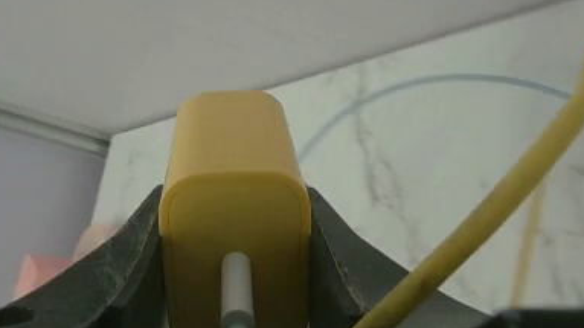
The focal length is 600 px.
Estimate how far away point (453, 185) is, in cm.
31.9
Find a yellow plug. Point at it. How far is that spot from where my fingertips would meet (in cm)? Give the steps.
Where the fingertips would meet: at (239, 199), depth ≈ 14.9 cm
Yellow plug: at (235, 197), depth ≈ 11.2 cm
Forward = object depth - fingertip depth = 11.2 - 14.9 = -3.7 cm
Right of the fingertips ≈ 0.0 cm
Down from the fingertips ≈ -0.5 cm
Distance = sqrt(forward^2 + right^2 + down^2) = sqrt((-3.7)^2 + 0.0^2 + (-0.5)^2) = 3.7 cm
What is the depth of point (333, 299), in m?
0.086
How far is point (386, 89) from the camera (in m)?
0.385
